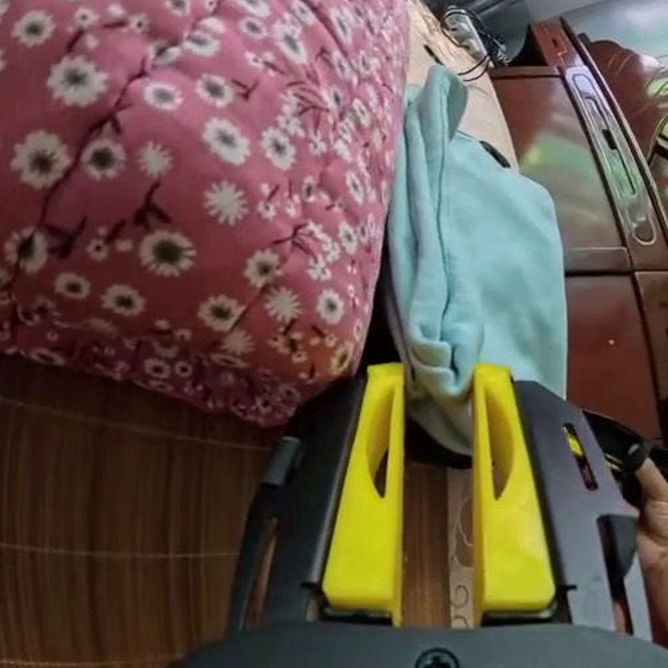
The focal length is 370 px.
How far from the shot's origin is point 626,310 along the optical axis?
0.446 m

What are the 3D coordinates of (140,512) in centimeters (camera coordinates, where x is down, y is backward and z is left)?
(7.5, -15.0, 9.2)

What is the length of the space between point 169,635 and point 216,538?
0.055 m

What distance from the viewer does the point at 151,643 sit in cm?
12.7

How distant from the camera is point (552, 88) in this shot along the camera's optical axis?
2.315ft

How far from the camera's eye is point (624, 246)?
484 mm

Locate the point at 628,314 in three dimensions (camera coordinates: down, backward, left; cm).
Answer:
(-4.0, -44.3, -43.1)

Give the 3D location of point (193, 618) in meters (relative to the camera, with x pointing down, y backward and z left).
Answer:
(0.130, -0.146, 0.077)

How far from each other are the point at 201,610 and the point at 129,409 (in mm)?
100

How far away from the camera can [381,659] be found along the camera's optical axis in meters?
0.042

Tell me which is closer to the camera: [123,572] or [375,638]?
[375,638]

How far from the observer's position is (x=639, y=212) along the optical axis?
49.1 centimetres

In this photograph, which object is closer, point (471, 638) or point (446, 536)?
point (471, 638)

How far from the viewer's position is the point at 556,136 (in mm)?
640

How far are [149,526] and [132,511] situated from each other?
0.010m

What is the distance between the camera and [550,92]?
0.703m

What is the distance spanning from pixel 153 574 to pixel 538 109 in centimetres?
98.8

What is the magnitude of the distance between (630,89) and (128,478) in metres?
1.224

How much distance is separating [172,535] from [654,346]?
594 mm

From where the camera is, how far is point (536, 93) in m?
0.719

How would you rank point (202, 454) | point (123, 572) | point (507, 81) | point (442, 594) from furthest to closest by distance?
point (507, 81), point (442, 594), point (202, 454), point (123, 572)

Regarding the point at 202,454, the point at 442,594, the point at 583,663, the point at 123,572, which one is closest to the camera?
the point at 583,663

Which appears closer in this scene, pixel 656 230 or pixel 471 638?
pixel 471 638
